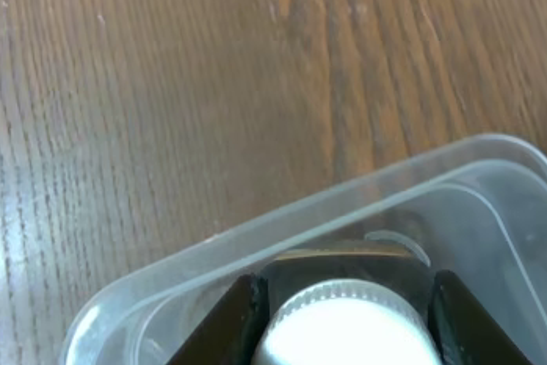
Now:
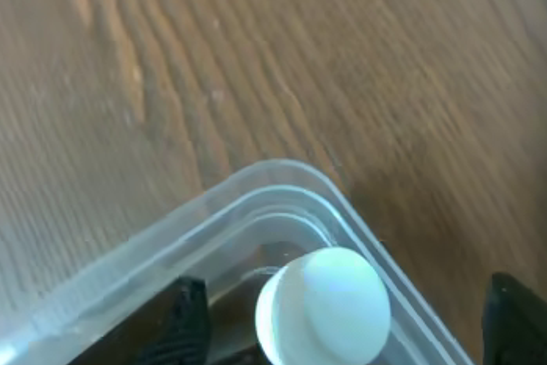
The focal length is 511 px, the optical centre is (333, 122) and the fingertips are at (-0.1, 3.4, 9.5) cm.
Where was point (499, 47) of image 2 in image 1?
out of view
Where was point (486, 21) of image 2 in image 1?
out of view
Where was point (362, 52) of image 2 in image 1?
[509, 8]
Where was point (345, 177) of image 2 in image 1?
[467, 122]
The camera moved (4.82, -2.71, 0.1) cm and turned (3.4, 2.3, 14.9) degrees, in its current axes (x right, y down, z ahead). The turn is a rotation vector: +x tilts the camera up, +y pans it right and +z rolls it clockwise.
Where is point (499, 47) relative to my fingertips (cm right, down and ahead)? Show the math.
Same point in image 1: out of view, so can't triangulate
Depth ≈ 27.6 cm
Right of the camera = (x - centre x) * depth / focal length = (499 - 333) * 27.6 / 511 = 9.0 cm
Down from the camera = (y - centre y) * depth / focal length = (47 - 122) * 27.6 / 511 = -4.1 cm
Offset = (right, down, depth) - fingertips = (9.0, -4.1, 27.6) - (-0.1, 3.4, 9.5) = (9.1, -7.5, 18.1) cm
Between the fingers? no
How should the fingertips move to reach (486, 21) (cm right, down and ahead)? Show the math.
Same point in image 1: out of view, so can't triangulate
Depth ≈ 28.0 cm
Right of the camera = (x - centre x) * depth / focal length = (486 - 333) * 28.0 / 511 = 8.4 cm
Down from the camera = (y - centre y) * depth / focal length = (21 - 122) * 28.0 / 511 = -5.5 cm
Offset = (right, down, depth) - fingertips = (8.4, -5.5, 28.0) - (-0.1, 3.4, 9.5) = (8.5, -8.9, 18.5) cm
Between the fingers? no
